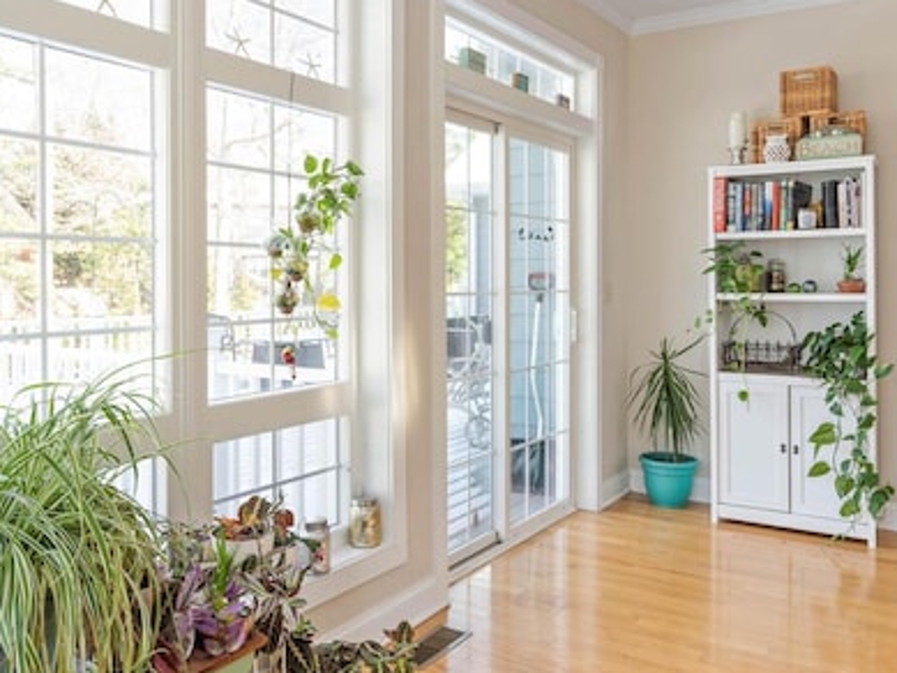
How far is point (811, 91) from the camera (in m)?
4.188
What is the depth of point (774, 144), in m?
4.248
